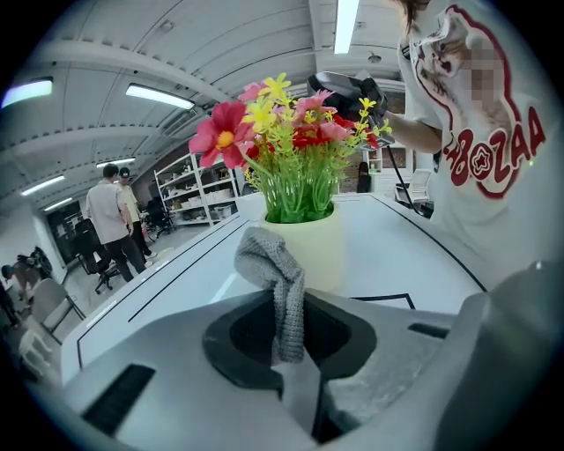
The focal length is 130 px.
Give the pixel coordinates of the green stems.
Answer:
(295, 190)

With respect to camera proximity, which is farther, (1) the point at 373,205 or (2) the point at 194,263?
(1) the point at 373,205

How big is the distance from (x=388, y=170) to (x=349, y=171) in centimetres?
80.2

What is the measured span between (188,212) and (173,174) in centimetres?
127.7

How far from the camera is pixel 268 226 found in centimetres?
12.4

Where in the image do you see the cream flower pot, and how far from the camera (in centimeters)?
(325,251), 11.9 centimeters

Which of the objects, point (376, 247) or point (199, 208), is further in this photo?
point (199, 208)

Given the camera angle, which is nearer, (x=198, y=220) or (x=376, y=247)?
(x=376, y=247)

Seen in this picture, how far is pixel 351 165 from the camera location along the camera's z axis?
100.58 inches

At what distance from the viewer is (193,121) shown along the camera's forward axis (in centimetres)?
233.9

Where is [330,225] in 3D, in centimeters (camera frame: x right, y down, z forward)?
(4.1, 0.1, 11.4)

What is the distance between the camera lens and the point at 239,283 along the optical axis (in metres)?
0.167

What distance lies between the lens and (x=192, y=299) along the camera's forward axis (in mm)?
141

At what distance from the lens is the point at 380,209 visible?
1.115ft

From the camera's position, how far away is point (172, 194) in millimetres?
3355

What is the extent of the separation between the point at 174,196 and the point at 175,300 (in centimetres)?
449.7

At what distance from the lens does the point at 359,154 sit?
7.806 ft

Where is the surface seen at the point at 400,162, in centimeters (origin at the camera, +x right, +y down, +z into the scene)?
(252.8, -132.3, 217.9)

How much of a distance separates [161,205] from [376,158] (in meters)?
6.068

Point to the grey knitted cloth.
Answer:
[275, 286]
